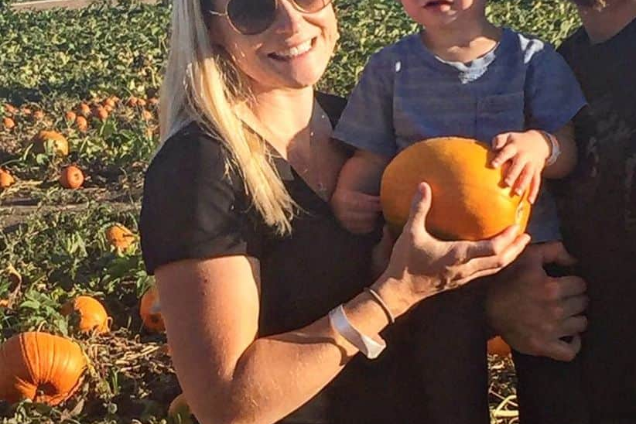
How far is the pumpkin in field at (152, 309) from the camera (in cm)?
575.0
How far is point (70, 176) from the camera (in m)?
9.523
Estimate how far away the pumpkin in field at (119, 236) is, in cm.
703.1
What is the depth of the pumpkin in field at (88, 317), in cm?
571.1
